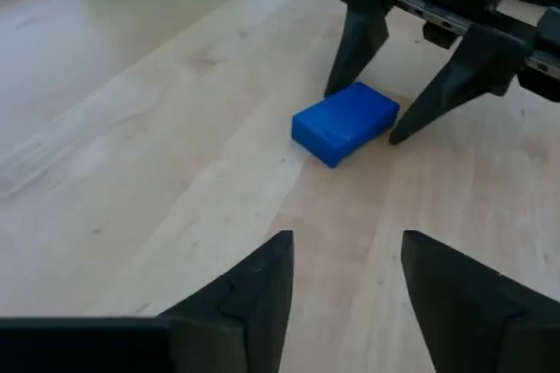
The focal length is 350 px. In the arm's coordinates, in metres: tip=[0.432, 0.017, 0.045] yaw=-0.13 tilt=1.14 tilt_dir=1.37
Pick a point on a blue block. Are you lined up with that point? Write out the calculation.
Blue block: at (338, 123)
Where the gripper would land if lowered vertically: (321, 308)
Gap right in the picture ≈ 0.008 m
Gap up in the picture ≈ 0.099 m
Picture right, in the arm's axes = (cos(yaw), sin(yaw)) = (cos(-0.13), sin(-0.13)) = (0.992, -0.130)
Picture up, in the arm's axes = (-sin(yaw), cos(yaw)) = (0.130, 0.992)
Move = gap right * picture right + gap up * picture up = 0.008 * (0.992, -0.130) + 0.099 * (0.130, 0.992) = (0.021, 0.097) m
New position = tip + move = (0.432, 0.017) + (0.021, 0.097) = (0.453, 0.114) m
Distance to move = sqrt(0.021^2 + 0.097^2) = 0.099 m
Lined up (within 0.02 m)? 0.099 >= 0.02, so no
